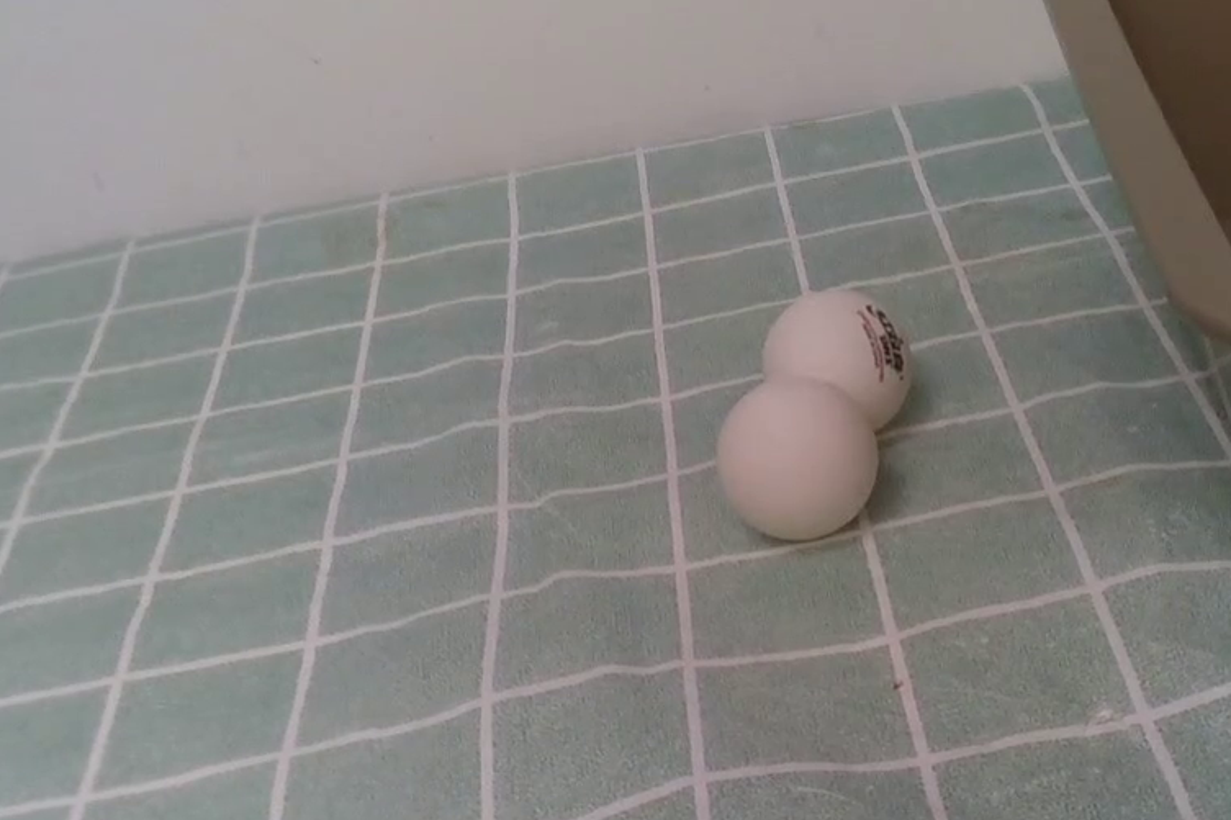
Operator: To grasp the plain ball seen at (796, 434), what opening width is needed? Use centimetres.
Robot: About 4.0 cm.
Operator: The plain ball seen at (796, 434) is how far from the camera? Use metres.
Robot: About 0.352 m.
